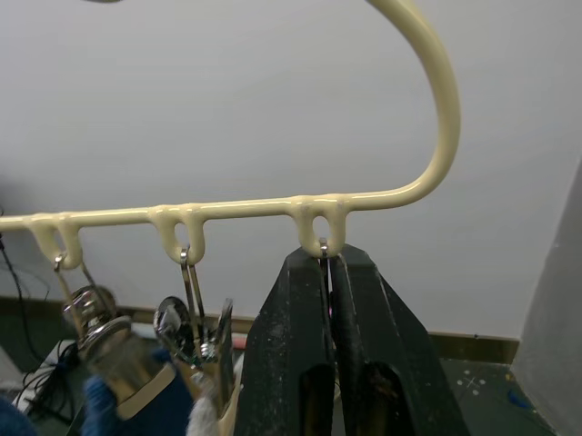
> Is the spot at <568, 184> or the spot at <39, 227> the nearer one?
The spot at <39, 227>
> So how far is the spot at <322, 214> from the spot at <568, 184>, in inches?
30.9 inches
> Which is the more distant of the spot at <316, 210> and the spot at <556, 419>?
The spot at <556, 419>
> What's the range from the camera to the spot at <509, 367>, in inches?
36.1 inches
